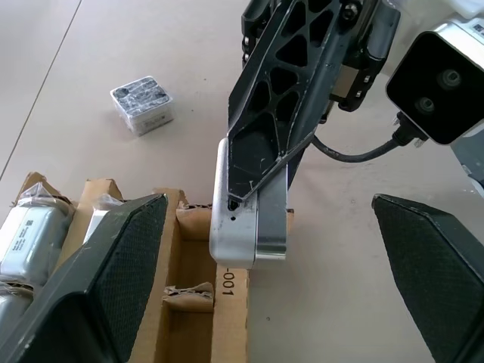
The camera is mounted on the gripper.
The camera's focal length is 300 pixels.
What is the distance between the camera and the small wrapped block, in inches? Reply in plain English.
That's 9.8 inches.
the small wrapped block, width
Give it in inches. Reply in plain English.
It measures about 1.7 inches.
